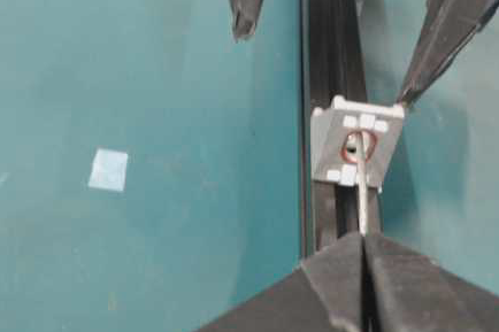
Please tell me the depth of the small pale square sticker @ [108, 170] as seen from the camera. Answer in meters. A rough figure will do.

0.24

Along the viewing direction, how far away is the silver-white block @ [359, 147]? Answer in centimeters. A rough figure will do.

20

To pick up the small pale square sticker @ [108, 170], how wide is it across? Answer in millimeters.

11

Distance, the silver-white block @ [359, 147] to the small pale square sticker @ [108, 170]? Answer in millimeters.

93

